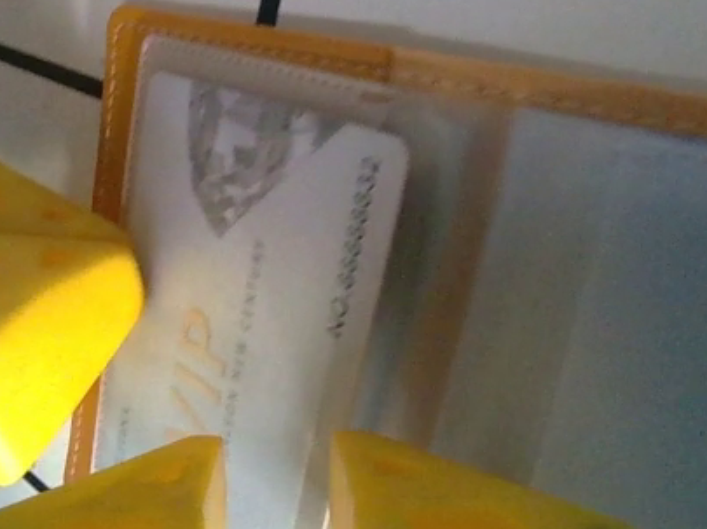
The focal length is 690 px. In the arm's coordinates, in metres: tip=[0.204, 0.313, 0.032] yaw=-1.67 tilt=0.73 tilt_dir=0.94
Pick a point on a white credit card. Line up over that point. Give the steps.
White credit card: pixel (262, 203)
Going straight down, the gripper lands at: (322, 439)
Gap right in the picture: about -0.009 m
Gap up in the picture: about 0.035 m
Picture right, in the arm's axes = (cos(yaw), sin(yaw)) = (cos(-1.67), sin(-1.67)) = (-0.099, -0.995)
Picture up, in the arm's axes = (-sin(yaw), cos(yaw)) = (0.995, -0.099)
Move = gap right * picture right + gap up * picture up = -0.009 * (-0.099, -0.995) + 0.035 * (0.995, -0.099) = (0.036, 0.005) m
New position = tip + move = (0.204, 0.313) + (0.036, 0.005) = (0.240, 0.318) m
Distance to move = sqrt(0.036^2 + 0.005^2) = 0.036 m
Lined up before the move (within 0.02 m)? 0.036 >= 0.02, so no
